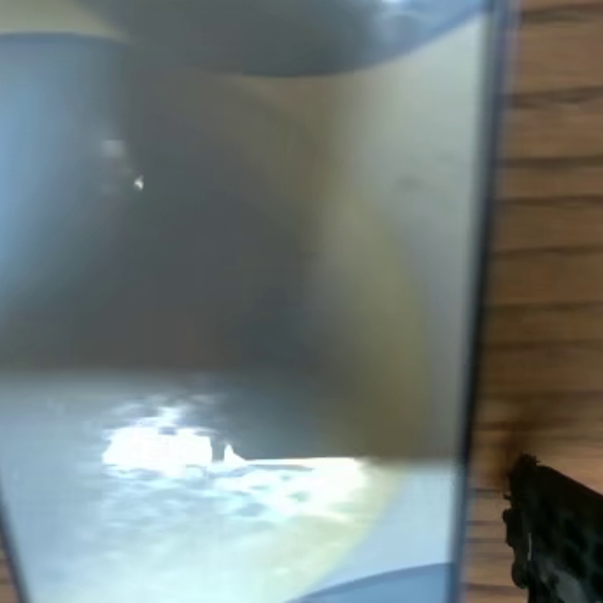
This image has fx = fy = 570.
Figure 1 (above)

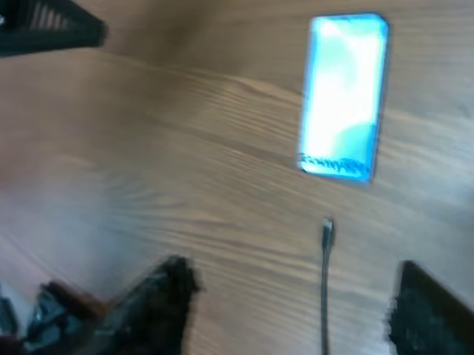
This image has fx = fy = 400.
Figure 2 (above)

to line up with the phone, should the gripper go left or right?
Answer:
right
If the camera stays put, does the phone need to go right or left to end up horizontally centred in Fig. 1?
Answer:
right
